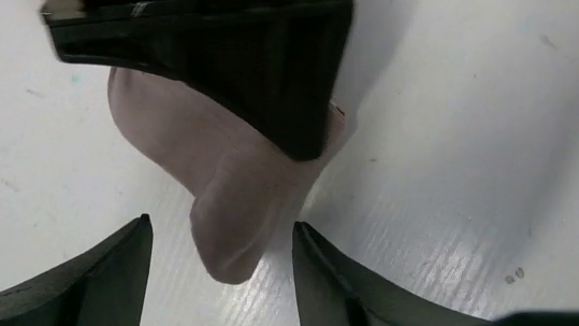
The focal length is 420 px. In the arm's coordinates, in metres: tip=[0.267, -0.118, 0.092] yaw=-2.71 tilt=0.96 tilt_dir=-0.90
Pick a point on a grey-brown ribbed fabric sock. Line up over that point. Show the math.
Grey-brown ribbed fabric sock: at (245, 184)
Where the gripper would land: (254, 222)
Error right in the picture ≈ -0.005 m
Error up in the picture ≈ 0.017 m
Picture right, in the arm's axes = (cos(yaw), sin(yaw)) = (cos(-2.71), sin(-2.71)) = (-0.908, -0.418)
Picture up, in the arm's axes = (-sin(yaw), cos(yaw)) = (0.418, -0.908)
Move = error right × picture right + error up × picture up = -0.005 × (-0.908, -0.418) + 0.017 × (0.418, -0.908) = (0.012, -0.013) m
Target = tip + move = (0.267, -0.118) + (0.012, -0.013) = (0.279, -0.131) m
Length of the move = √(0.012² + (-0.013)²) = 0.018 m
Lined up already (within 0.02 m)? 0.018 < 0.02, so yes
